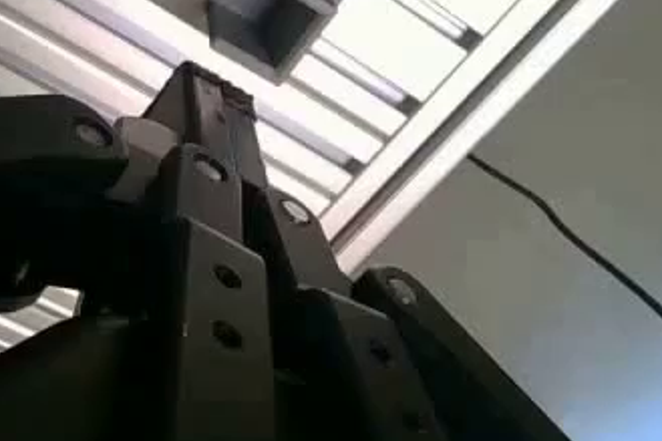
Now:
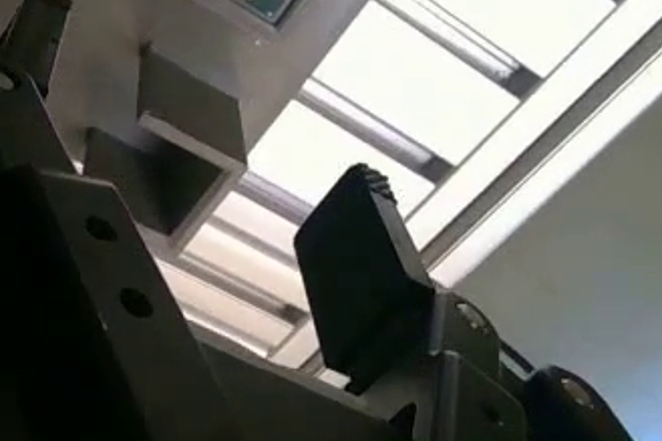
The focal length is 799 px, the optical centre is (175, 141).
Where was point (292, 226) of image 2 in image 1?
[354, 87]
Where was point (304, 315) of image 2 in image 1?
[363, 167]
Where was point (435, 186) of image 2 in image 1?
[467, 53]
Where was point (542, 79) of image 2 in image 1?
out of view
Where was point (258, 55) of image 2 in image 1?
out of view
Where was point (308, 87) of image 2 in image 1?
out of view
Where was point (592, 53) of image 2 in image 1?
out of view
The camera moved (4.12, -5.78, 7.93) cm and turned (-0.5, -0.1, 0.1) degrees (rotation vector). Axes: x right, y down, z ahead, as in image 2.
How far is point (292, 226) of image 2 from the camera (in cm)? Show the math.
In image 1: (354, 87)
Lens distortion: small
With the camera's turn undone = (354, 87) rotated by (0.5, 0.1, -0.1) degrees = (355, 80)
Disparity in y = 80 - 226 = -146 px
Pixels from centre = 80 - 141 = -61 px
Depth = (focal length * move down - pixels from centre * move ahead) / disparity = (799 * (-5.78) - (-61) * 7.93) / (-146) = (-4618.22 - (-483.73)) / (-146) = -4134.49 / (-146) = 28.3 cm
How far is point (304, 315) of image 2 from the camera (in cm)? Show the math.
In image 1: (363, 167)
Lens distortion: small
With the camera's turn undone = (363, 167) rotated by (0.5, 0.1, -0.1) degrees = (364, 160)
Disparity in y = 160 - 315 = -155 px
Pixels from centre = 160 - 141 = 19 px
Depth = (focal length * move down - pixels from centre * move ahead) / disparity = (799 * (-5.78) - 19 * 7.93) / (-155) = (-4618.22 - 150.67) / (-155) = -4768.89 / (-155) = 30.8 cm
